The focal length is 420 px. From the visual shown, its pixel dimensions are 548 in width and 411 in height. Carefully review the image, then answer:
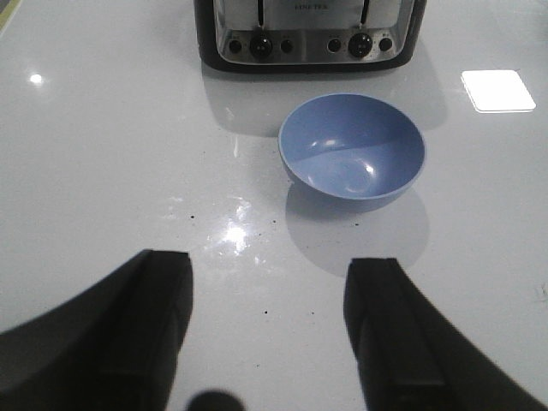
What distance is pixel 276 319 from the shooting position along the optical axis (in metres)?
0.341

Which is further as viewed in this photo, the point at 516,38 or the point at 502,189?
the point at 516,38

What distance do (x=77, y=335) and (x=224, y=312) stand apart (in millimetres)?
281

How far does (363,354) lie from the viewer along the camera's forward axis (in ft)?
0.306

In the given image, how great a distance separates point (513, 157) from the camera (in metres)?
0.450

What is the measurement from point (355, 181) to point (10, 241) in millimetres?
330

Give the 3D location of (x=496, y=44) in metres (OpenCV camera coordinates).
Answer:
(0.302, -0.194, 0.578)

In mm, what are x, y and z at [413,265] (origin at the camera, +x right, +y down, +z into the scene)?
(122, 70, 371)

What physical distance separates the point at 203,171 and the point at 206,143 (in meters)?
0.041

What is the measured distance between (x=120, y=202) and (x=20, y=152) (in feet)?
0.450

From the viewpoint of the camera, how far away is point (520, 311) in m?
0.346

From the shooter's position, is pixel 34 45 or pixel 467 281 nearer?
pixel 467 281

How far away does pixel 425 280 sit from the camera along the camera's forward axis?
1.190 feet

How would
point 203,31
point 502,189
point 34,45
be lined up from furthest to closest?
point 34,45, point 203,31, point 502,189

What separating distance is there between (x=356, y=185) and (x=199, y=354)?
21.5cm

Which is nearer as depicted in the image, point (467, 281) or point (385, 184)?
point (467, 281)

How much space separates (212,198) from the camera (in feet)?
1.364

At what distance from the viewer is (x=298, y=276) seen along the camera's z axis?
364 millimetres

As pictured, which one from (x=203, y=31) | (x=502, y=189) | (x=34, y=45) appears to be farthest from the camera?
(x=34, y=45)

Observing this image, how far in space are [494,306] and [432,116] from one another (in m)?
0.228

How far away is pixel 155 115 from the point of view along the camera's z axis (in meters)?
0.490

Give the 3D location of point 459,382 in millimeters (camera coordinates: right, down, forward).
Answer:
(31, 33, 71)

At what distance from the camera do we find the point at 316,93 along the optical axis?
20.30 inches
